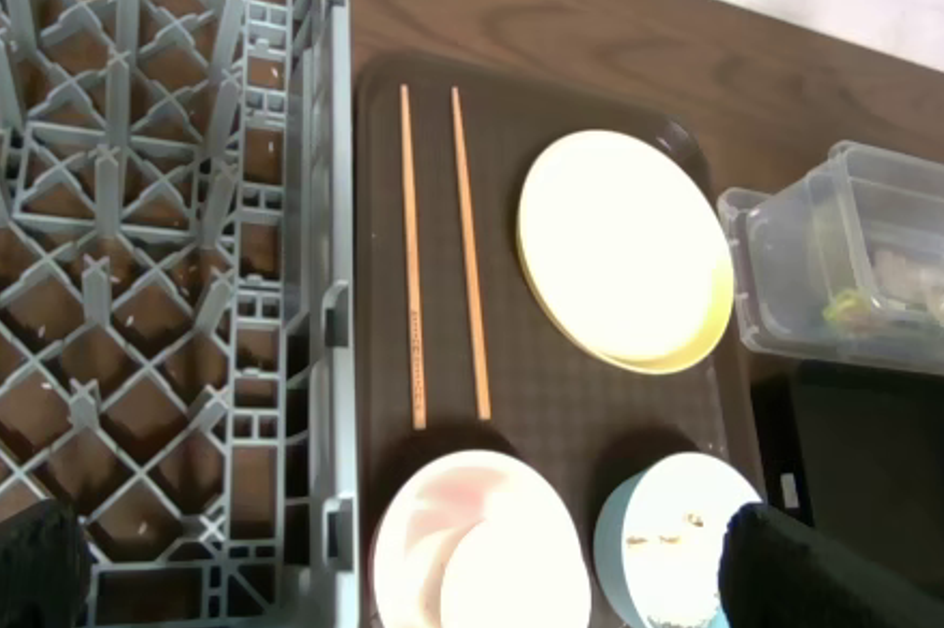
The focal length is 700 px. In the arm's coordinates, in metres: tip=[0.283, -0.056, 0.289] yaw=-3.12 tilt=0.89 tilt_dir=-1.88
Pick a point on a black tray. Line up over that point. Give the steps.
Black tray: at (592, 420)
Spot straight below the gripper: (176, 554)
Offset right in the picture ≈ 0.259 m
Offset up in the picture ≈ 0.086 m
Picture right, in the arm's axes = (cos(yaw), sin(yaw)) = (cos(-3.12), sin(-3.12)) = (-1.000, -0.022)
Picture up, in the arm's axes = (-sin(yaw), cos(yaw)) = (0.022, -1.000)
Move = offset right * picture right + offset up * picture up = 0.259 * (-1.000, -0.022) + 0.086 * (0.022, -1.000) = (-0.257, -0.092) m
Goal = tip + move = (0.283, -0.056) + (-0.257, -0.092) = (0.026, -0.148) m
Distance to move = sqrt((-0.257)^2 + (-0.092)^2) = 0.273 m
Lined up before moving (within 0.02 m)? 0.273 >= 0.02, so no
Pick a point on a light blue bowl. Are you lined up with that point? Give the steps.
Light blue bowl: at (687, 474)
Spot straight below the gripper: (176, 554)
Offset right in the picture ≈ 0.309 m
Offset up in the picture ≈ 0.051 m
Picture right, in the arm's axes = (cos(yaw), sin(yaw)) = (cos(-3.12), sin(-3.12)) = (-1.000, -0.022)
Picture up, in the arm's axes = (-sin(yaw), cos(yaw)) = (0.022, -1.000)
Move = offset right * picture right + offset up * picture up = 0.309 * (-1.000, -0.022) + 0.051 * (0.022, -1.000) = (-0.308, -0.058) m
Goal = tip + move = (0.283, -0.056) + (-0.308, -0.058) = (-0.025, -0.114) m
Distance to move = sqrt((-0.308)^2 + (-0.058)^2) = 0.313 m
Lined up (within 0.02 m)? 0.313 >= 0.02, so no
